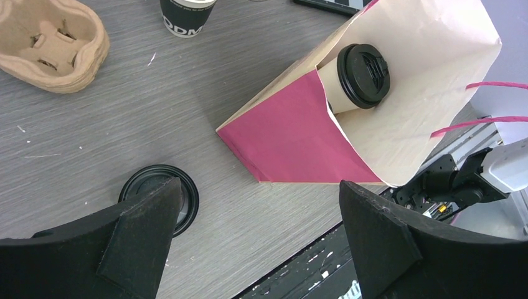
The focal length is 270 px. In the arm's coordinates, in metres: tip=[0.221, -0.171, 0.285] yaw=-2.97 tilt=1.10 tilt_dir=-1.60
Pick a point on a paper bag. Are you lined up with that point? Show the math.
Paper bag: pixel (297, 144)
Going straight down, the gripper lands at: (198, 194)
Gap right in the image ≈ 0.069 m
Gap up in the image ≈ 0.044 m
Image right, in the arm's axes = (cos(yaw), sin(yaw)) = (cos(-2.97), sin(-2.97)) = (-0.985, -0.171)
Image up, in the arm's axes = (-sin(yaw), cos(yaw)) = (0.171, -0.985)
Move = gap right × image right + gap up × image up = 0.069 × (-0.985, -0.171) + 0.044 × (0.171, -0.985) = (-0.060, -0.055) m
Target = tip + move = (0.221, -0.171) + (-0.060, -0.055) = (0.161, -0.226) m
Distance to move = √((-0.060)² + (-0.055)²) = 0.081 m
Lined up (within 0.02 m)? 0.081 ≥ 0.02, so no
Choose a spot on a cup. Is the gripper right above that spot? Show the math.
Cup: pixel (185, 14)
Going straight down, the gripper lands at: (198, 194)
Gap right in the image ≈ -0.034 m
Gap up in the image ≈ 0.233 m
Image right, in the arm's axes = (cos(yaw), sin(yaw)) = (cos(-2.97), sin(-2.97)) = (-0.985, -0.171)
Image up, in the arm's axes = (-sin(yaw), cos(yaw)) = (0.171, -0.985)
Move = gap right × image right + gap up × image up = -0.034 × (-0.985, -0.171) + 0.233 × (0.171, -0.985) = (0.073, -0.224) m
Target = tip + move = (0.221, -0.171) + (0.073, -0.224) = (0.294, -0.395) m
Distance to move = √(0.073² + (-0.224)²) = 0.236 m
Lined up (within 0.02 m)? 0.236 ≥ 0.02, so no
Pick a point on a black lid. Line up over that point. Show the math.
Black lid: pixel (363, 75)
Going straight down, the gripper lands at: (198, 194)
Gap right in the image ≈ 0.187 m
Gap up in the image ≈ 0.152 m
Image right, in the arm's axes = (cos(yaw), sin(yaw)) = (cos(-2.97), sin(-2.97)) = (-0.985, -0.171)
Image up, in the arm's axes = (-sin(yaw), cos(yaw)) = (0.171, -0.985)
Move = gap right × image right + gap up × image up = 0.187 × (-0.985, -0.171) + 0.152 × (0.171, -0.985) = (-0.158, -0.182) m
Target = tip + move = (0.221, -0.171) + (-0.158, -0.182) = (0.063, -0.353) m
Distance to move = √((-0.158)² + (-0.182)²) = 0.241 m
Lined up already (within 0.02 m)? 0.241 ≥ 0.02, so no
